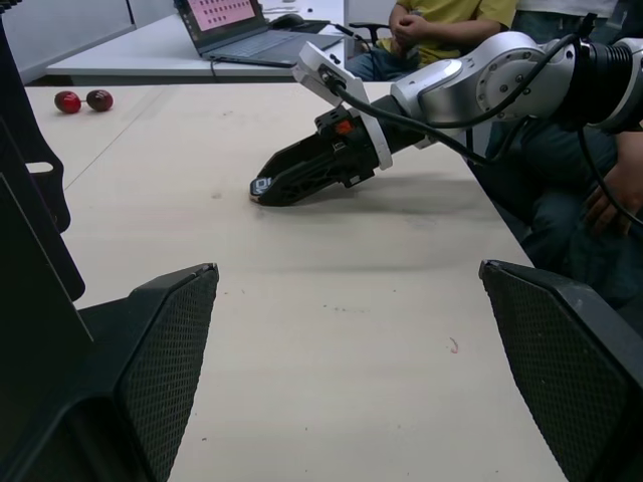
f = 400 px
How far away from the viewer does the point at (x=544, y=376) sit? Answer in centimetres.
I'd estimate 7.7 centimetres.
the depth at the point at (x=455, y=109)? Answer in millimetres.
Roughly 307 millimetres.
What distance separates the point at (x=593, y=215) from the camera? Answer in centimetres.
The depth is 77.5 centimetres.
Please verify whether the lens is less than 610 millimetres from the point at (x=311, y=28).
No.
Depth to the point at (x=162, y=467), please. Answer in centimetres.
Looks like 6.8 centimetres.
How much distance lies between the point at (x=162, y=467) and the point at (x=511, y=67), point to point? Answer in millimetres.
approx 319 millimetres
